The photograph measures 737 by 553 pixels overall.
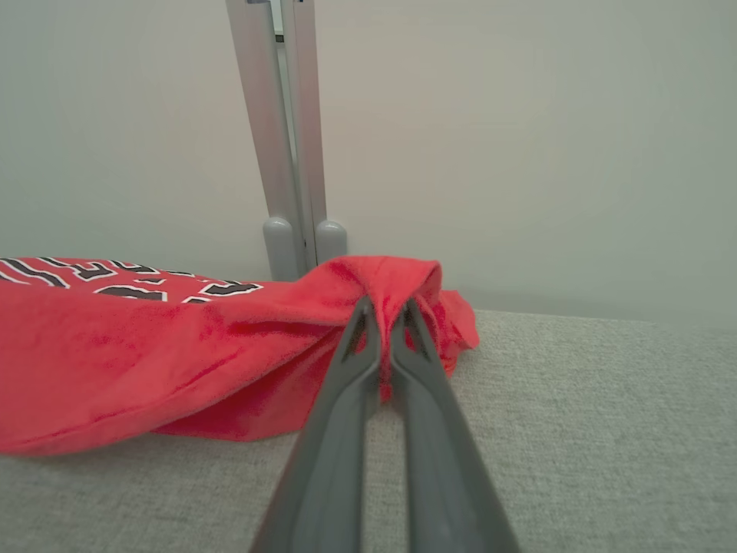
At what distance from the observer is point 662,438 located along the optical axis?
163mm

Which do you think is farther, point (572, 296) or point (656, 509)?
point (572, 296)

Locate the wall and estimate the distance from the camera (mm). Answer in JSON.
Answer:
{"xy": [570, 153], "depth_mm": 383}

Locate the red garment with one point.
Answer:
[71,354]

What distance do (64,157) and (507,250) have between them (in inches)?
21.92

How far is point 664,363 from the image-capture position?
20.1cm

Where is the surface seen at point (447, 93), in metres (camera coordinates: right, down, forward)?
(0.077, -0.175, 0.359)

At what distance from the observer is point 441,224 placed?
456 millimetres

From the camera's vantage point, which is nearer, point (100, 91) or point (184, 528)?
point (184, 528)

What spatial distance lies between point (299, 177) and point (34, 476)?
360 mm

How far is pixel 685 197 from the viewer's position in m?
0.40

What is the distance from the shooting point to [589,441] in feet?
0.53

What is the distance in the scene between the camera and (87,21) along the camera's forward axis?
35.1 centimetres

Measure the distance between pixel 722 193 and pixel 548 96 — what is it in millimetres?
228

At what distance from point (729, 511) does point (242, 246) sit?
1.665ft

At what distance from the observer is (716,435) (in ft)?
0.54

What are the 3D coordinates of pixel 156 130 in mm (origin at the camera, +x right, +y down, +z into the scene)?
(-237, -164, 418)

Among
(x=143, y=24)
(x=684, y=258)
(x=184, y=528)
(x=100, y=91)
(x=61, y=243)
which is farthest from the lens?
(x=61, y=243)

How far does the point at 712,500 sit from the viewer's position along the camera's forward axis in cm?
14.1
